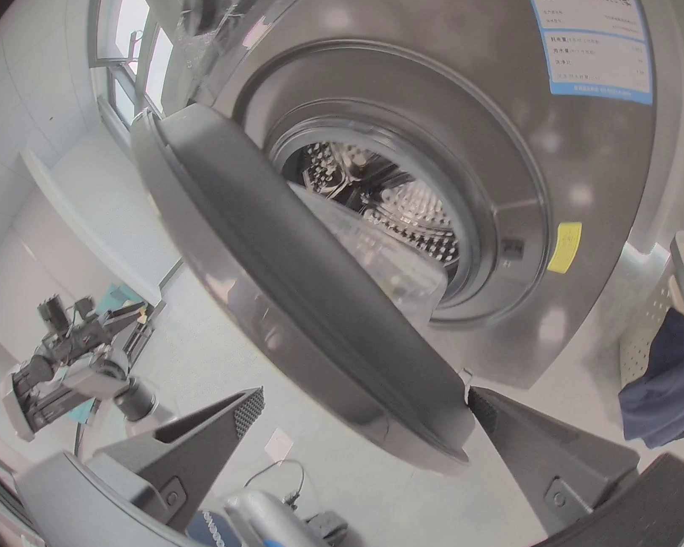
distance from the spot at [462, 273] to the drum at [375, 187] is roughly 17 inches
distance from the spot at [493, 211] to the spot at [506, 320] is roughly 7 inches
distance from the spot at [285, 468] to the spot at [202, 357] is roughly 38 inches
